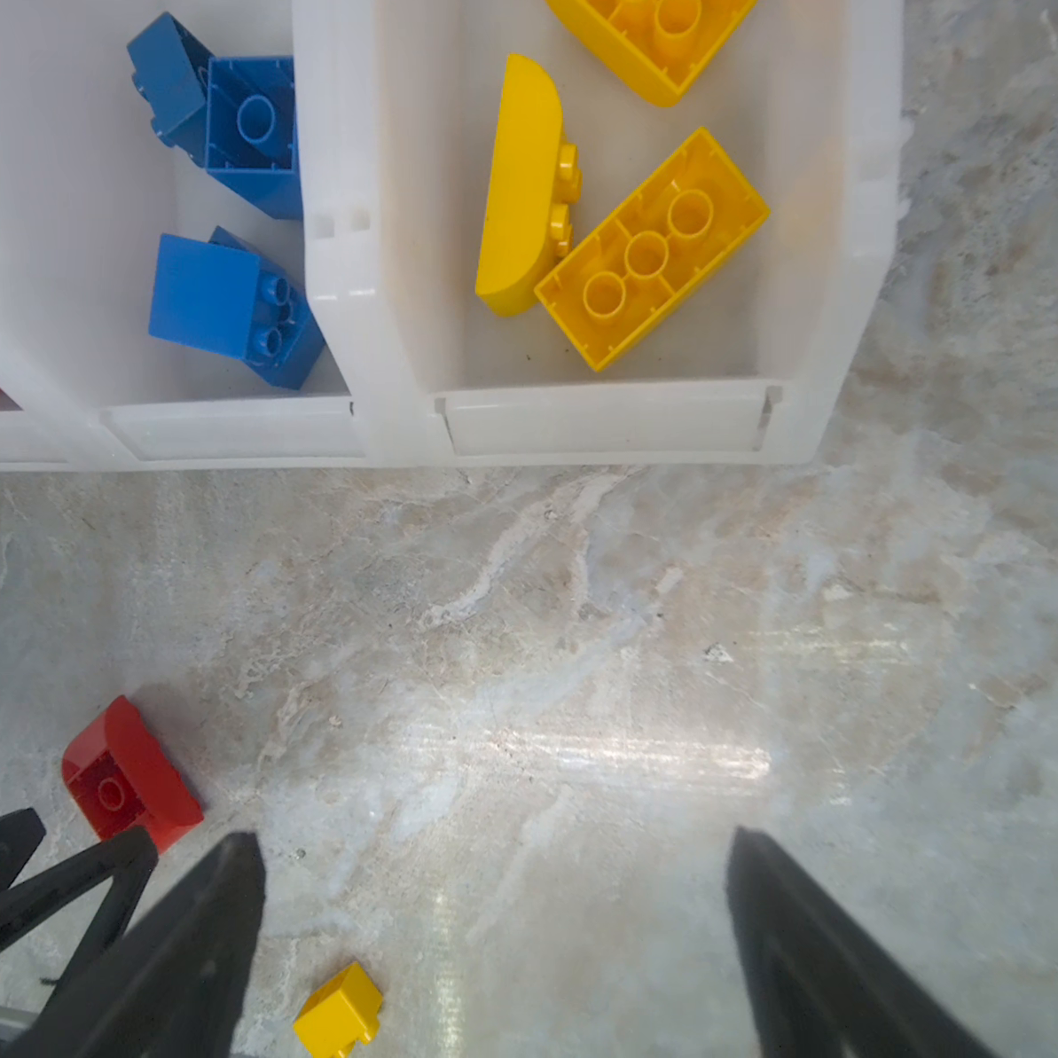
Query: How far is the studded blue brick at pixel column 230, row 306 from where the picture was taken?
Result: roughly 19.8 cm
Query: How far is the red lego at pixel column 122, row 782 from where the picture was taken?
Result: roughly 25.3 cm
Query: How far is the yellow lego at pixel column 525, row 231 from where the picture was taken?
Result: roughly 17.8 cm
